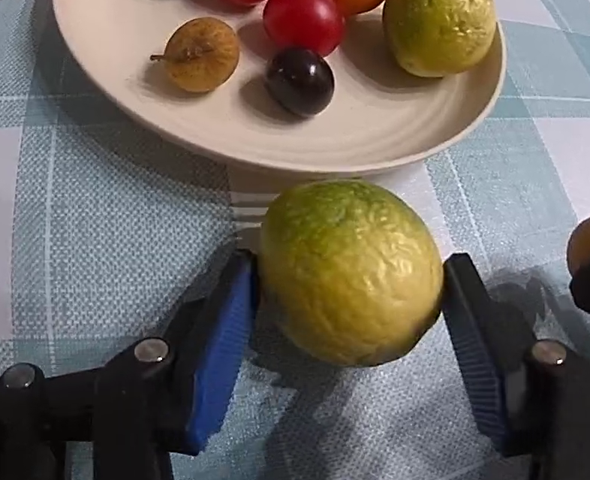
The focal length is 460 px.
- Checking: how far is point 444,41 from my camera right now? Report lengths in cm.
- about 17.8 centimeters
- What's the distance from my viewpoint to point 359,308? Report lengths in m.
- about 0.104 meters
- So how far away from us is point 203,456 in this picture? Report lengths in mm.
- about 138 millimeters
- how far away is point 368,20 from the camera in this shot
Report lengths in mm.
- about 222 millimeters
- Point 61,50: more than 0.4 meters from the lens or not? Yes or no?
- no
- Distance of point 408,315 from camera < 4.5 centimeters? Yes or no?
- no
